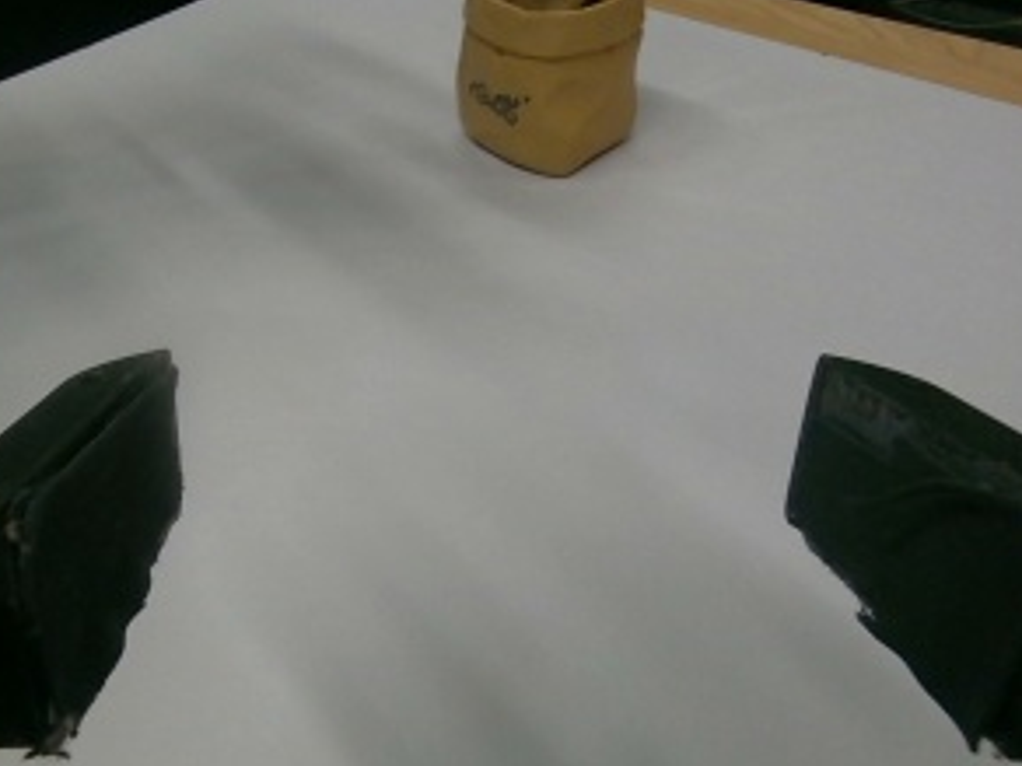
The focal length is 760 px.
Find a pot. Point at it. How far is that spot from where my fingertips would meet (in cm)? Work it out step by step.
Where the fingertips would meet: pixel (468, 404), depth ≈ 11.2 cm
Pot: pixel (551, 54), depth ≈ 30.8 cm
Forward = object depth − fingertip depth = 30.8 − 11.2 = 19.6 cm
Right of the fingertips ≈ 4.9 cm
Down from the fingertips ≈ -13.1 cm
Straight-line distance = √(forward² + right² + down²) = √(19.6² + 4.9² + (-13.1)²) = 24.1 cm
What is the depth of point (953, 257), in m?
0.282
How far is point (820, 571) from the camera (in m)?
0.207
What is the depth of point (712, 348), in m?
0.268
